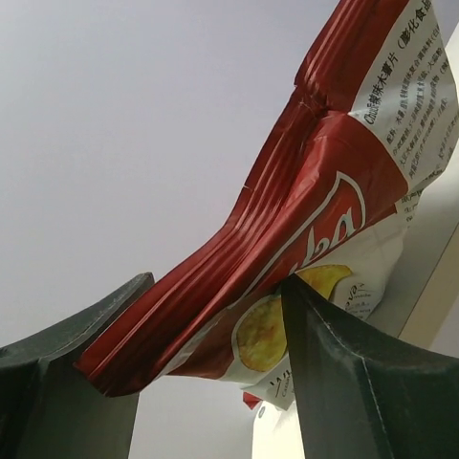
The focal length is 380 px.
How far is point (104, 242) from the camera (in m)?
0.391
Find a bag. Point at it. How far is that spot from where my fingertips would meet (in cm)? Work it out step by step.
Where the fingertips would meet: pixel (214, 281), depth ≈ 14.9 cm
Bag: pixel (364, 134), depth ≈ 11.6 cm
Ahead = object depth - fingertip depth = 11.6 - 14.9 = -3.3 cm
Right of the fingertips ≈ 4.8 cm
Down from the fingertips ≈ -5.0 cm
Total distance = sqrt(ahead^2 + right^2 + down^2) = sqrt((-3.3)^2 + 4.8^2 + (-5.0)^2) = 7.7 cm
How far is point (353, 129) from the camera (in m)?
0.114
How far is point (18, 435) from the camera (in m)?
0.060
